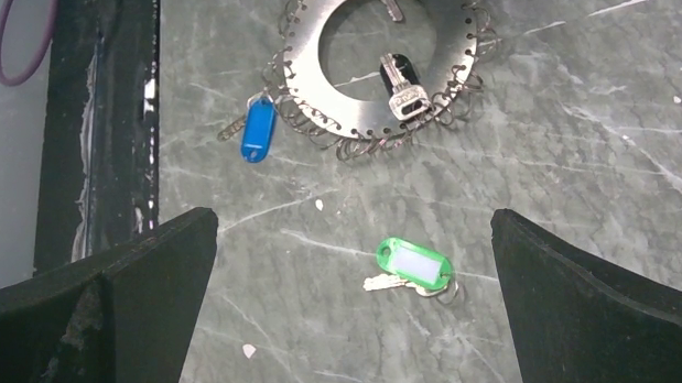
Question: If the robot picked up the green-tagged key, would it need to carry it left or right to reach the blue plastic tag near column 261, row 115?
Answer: left

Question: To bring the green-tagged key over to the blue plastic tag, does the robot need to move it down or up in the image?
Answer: up

